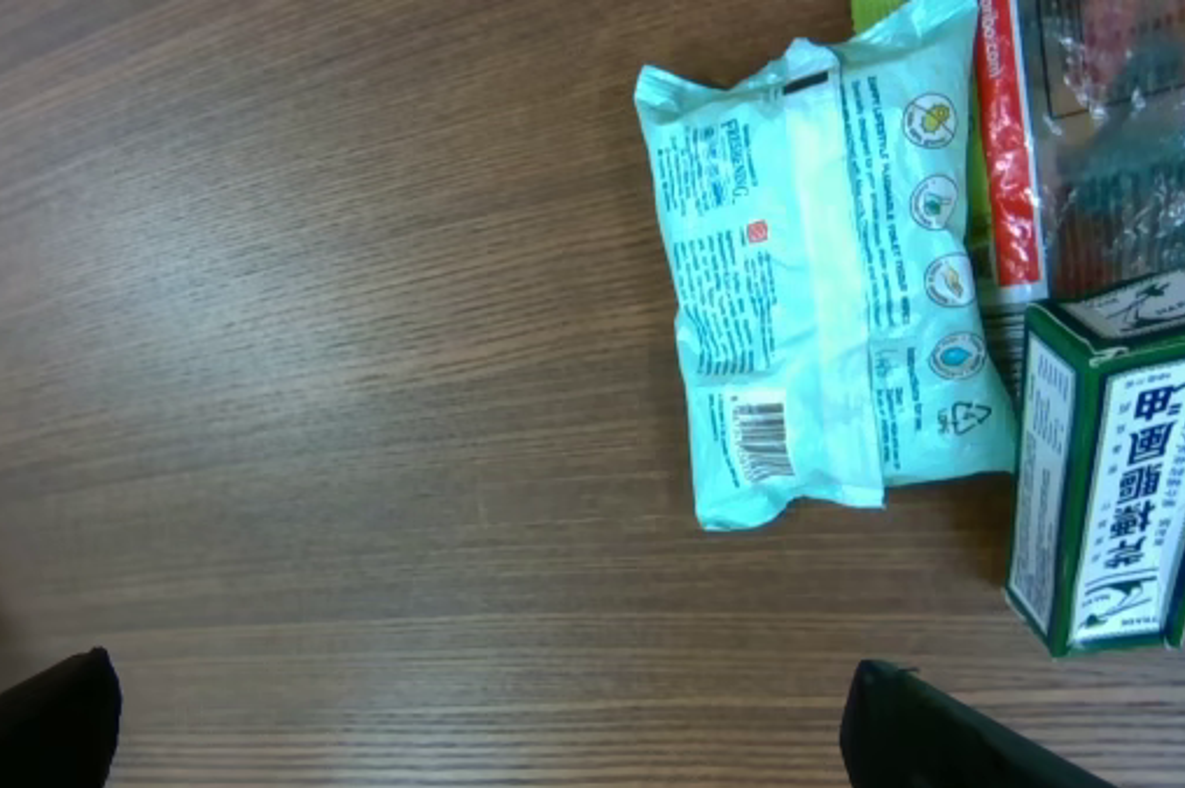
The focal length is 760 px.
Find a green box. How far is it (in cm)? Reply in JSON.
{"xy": [1123, 462], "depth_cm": 15.9}
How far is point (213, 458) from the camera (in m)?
0.293
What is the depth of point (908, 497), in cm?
22.1
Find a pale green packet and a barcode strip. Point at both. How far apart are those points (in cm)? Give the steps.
Pale green packet: at (843, 383), depth ≈ 19.1 cm
Barcode strip: at (759, 430), depth ≈ 20.4 cm
Gap in the image plane ≈ 2.1 cm
Depth gap = 20.4 - 19.1 = 1.3 cm
Distance = √(gap in the image plane² + depth gap²) = √(2.1² + 1.3²) = 2.5 cm
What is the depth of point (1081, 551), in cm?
17.4
